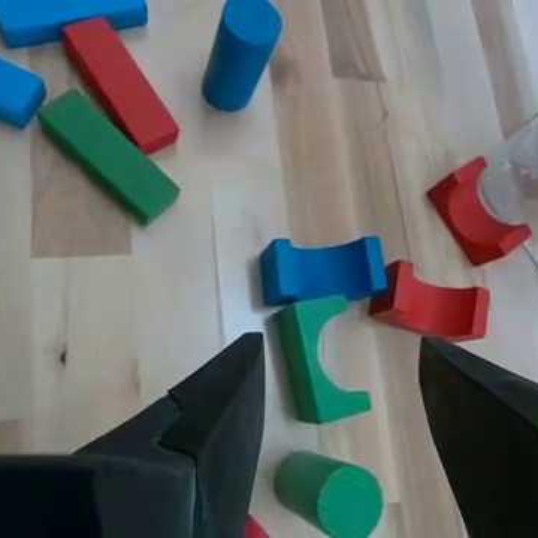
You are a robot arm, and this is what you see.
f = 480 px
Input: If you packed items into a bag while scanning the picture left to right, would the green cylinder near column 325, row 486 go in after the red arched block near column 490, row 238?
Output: No
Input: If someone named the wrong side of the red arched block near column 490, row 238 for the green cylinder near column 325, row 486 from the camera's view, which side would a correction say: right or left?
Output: Left
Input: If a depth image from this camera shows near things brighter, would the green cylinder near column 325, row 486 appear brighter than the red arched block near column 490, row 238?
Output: Yes
